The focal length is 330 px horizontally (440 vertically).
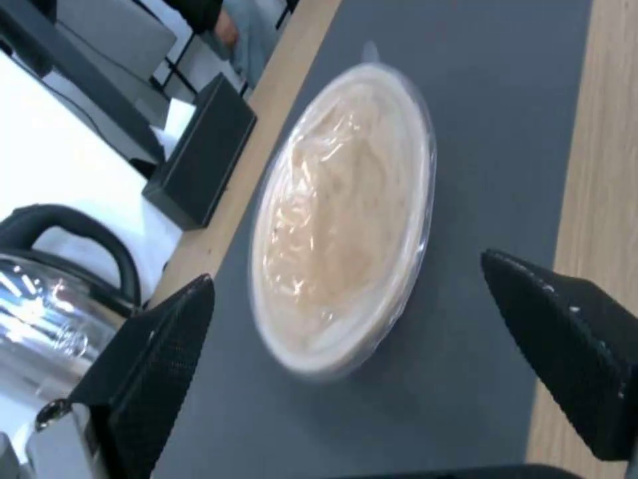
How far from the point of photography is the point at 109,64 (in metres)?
1.48

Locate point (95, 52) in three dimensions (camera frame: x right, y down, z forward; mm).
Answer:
(-1018, -665, 1424)

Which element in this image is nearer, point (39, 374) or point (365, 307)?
point (365, 307)

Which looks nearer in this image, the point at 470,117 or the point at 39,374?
the point at 470,117

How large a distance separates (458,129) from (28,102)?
0.64 m

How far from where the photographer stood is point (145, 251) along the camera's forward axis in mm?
624

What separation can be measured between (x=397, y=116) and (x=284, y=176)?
127 millimetres

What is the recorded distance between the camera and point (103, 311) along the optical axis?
0.49 meters

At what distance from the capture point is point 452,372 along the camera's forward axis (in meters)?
0.19

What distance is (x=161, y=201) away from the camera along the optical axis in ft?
1.89

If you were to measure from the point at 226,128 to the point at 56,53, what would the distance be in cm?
35.8

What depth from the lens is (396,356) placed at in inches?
8.73

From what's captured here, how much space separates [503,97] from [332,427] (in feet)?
0.75

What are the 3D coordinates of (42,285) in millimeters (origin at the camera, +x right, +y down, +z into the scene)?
(-386, 38, 439)

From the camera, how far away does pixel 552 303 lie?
0.09m

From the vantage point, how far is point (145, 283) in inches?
24.54

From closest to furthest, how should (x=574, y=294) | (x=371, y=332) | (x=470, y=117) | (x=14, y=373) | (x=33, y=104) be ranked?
(x=574, y=294) < (x=371, y=332) < (x=470, y=117) < (x=14, y=373) < (x=33, y=104)
